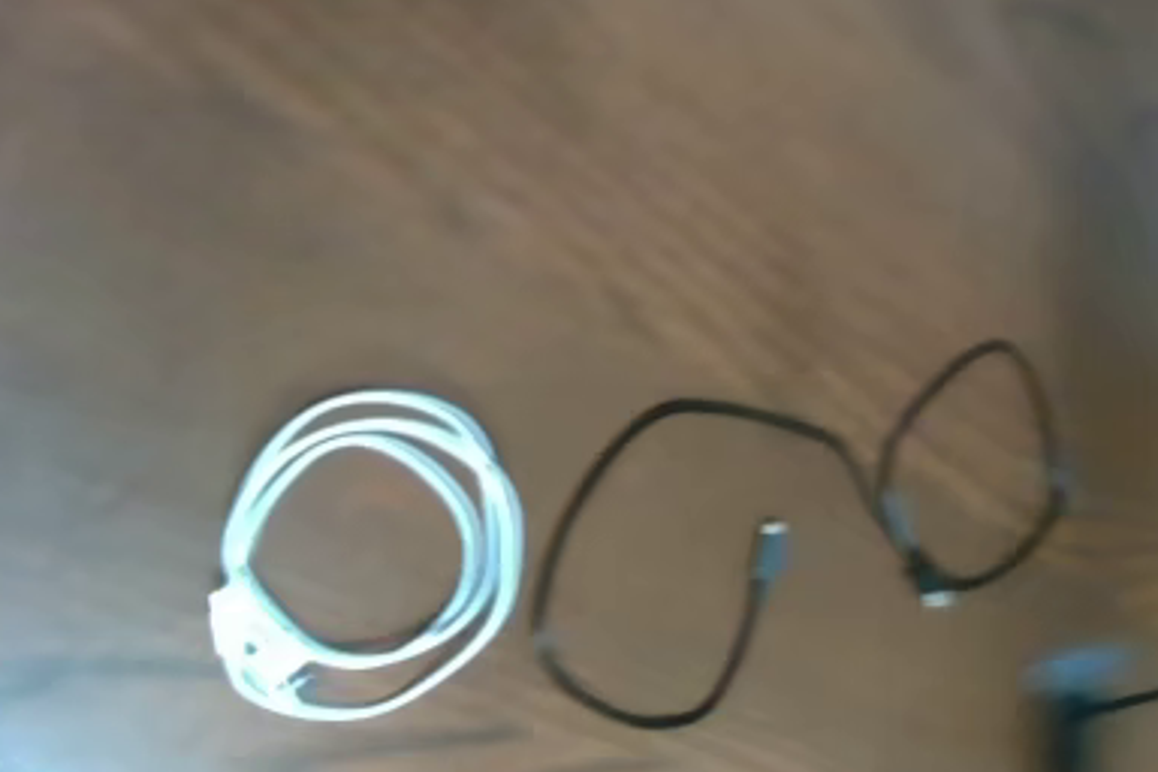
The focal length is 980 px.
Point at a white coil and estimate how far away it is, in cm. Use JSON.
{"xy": [411, 426], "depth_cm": 37.4}
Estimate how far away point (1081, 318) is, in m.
0.590
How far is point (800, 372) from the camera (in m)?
0.477
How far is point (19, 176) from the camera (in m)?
0.293
